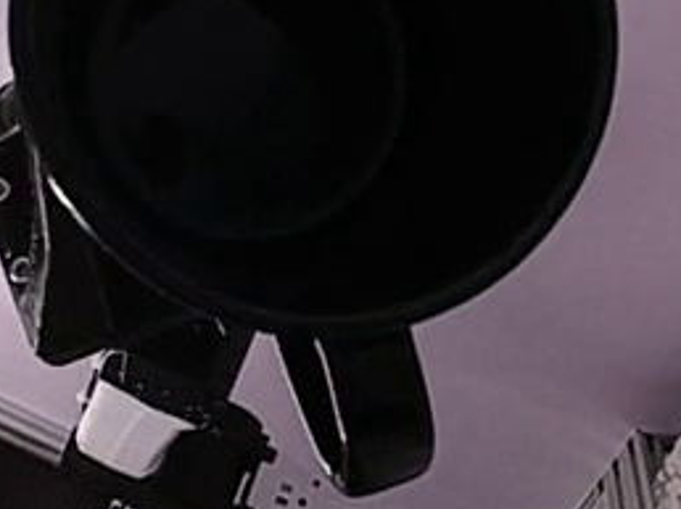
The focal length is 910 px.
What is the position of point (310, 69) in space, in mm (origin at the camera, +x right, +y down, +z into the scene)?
(-7, -40, 197)

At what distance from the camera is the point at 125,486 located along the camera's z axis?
585mm

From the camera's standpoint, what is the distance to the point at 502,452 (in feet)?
2.824

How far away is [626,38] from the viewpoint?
67.0cm

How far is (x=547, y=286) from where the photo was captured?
0.771 meters

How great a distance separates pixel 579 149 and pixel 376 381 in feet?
0.157

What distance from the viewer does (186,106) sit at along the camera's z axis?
193mm

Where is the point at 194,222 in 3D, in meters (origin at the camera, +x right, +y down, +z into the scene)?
(-0.031, -0.007, 0.192)

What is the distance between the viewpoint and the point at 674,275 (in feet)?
2.443

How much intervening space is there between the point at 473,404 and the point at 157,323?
650mm

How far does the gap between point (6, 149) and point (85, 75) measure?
0.155 feet

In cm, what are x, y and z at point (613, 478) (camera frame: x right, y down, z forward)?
(26.2, 22.2, 84.5)

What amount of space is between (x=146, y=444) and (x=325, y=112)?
404mm

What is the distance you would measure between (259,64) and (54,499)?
97.9cm

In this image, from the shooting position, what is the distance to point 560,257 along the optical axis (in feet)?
2.492

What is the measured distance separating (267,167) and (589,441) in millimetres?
720

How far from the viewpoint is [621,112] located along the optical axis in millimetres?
694

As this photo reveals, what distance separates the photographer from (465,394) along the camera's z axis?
83.6 cm
